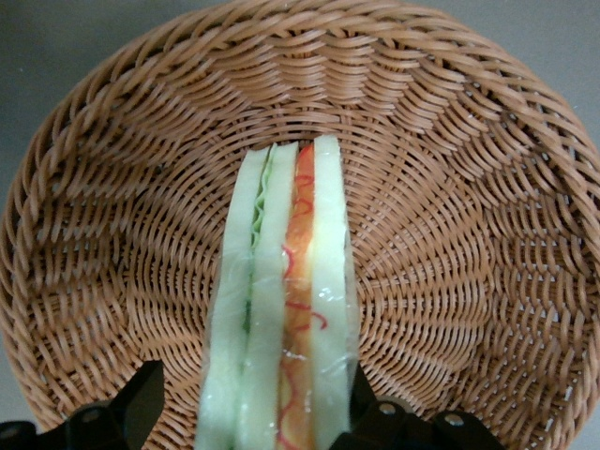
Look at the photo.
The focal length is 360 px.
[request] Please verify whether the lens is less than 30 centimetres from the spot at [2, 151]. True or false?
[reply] True
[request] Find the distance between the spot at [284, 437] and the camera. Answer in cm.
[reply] 11.3 centimetres
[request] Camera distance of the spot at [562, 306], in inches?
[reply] 7.0 inches
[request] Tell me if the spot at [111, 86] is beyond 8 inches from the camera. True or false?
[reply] False
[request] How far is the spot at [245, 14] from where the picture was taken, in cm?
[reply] 13.8 centimetres
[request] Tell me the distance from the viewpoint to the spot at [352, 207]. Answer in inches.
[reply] 7.6 inches
